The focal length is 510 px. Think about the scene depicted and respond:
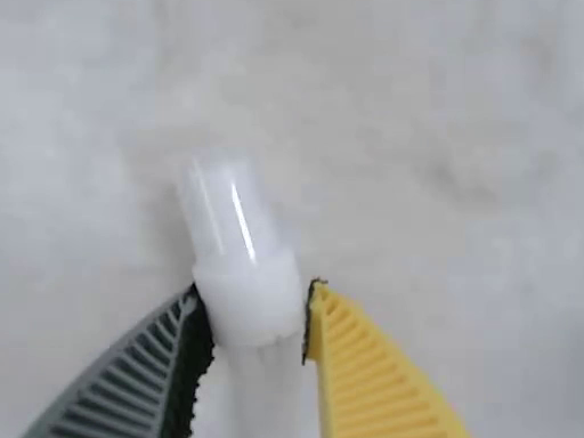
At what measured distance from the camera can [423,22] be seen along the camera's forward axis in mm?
126

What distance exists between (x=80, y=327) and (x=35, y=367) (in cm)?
1.7

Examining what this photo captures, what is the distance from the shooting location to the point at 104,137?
124mm

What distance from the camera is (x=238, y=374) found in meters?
0.141

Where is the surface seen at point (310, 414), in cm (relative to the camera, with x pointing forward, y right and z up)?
(14.6, 0.5, -5.5)

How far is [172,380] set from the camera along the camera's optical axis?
9.4 centimetres

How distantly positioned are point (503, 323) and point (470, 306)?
11 mm

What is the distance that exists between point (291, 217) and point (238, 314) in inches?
1.21

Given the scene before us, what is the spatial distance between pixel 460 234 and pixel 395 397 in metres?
0.059

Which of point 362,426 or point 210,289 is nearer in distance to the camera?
point 362,426

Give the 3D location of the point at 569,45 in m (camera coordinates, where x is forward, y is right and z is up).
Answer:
(0.130, 0.068, 0.042)

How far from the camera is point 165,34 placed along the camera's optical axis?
120mm

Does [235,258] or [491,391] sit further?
[491,391]

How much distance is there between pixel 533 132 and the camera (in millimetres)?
134

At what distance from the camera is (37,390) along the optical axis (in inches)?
5.38

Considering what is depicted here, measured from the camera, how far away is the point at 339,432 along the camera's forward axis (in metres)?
0.085

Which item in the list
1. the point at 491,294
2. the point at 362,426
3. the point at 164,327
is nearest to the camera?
the point at 362,426

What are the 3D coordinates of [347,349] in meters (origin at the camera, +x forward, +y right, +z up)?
(0.106, 0.011, -0.027)

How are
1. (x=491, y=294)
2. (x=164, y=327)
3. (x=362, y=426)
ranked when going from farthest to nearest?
(x=491, y=294), (x=164, y=327), (x=362, y=426)

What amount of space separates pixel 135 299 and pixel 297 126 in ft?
0.201

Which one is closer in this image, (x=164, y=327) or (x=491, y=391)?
(x=164, y=327)

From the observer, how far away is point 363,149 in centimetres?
13.1
